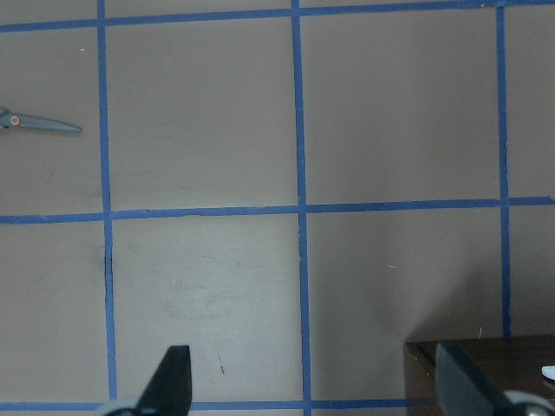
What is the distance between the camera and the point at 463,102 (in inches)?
18.91

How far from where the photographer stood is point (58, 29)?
1.637ft

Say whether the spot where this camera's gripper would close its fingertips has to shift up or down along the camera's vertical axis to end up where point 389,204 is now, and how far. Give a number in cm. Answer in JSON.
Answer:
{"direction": "up", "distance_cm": 6.1}

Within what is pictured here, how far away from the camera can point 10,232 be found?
0.503 m

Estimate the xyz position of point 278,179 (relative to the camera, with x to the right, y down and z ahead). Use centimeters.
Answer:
(-0.3, -3.3, 48.9)

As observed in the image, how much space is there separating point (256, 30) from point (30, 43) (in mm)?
284

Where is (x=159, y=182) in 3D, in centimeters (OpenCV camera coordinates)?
(-15.1, -3.1, 49.5)

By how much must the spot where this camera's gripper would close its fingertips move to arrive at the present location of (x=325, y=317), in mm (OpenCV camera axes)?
(42, 76, 327)

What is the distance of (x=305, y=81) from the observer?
0.487 metres

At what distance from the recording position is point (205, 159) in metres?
0.492

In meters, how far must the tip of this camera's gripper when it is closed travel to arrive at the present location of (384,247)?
0.343

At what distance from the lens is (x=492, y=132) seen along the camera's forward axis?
479mm

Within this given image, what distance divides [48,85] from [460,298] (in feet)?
1.871

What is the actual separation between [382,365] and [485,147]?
289 millimetres

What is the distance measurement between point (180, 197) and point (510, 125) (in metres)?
0.407

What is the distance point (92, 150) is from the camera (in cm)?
49.8

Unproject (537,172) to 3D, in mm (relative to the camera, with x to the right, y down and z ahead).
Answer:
(305, -41, 477)

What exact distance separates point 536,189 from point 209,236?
15.63 inches

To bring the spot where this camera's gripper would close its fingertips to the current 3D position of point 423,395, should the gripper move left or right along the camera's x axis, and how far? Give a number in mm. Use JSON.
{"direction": "right", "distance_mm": 143}

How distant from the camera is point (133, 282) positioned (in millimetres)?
497

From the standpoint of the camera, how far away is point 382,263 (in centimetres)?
48.4

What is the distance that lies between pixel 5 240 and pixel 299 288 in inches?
14.72
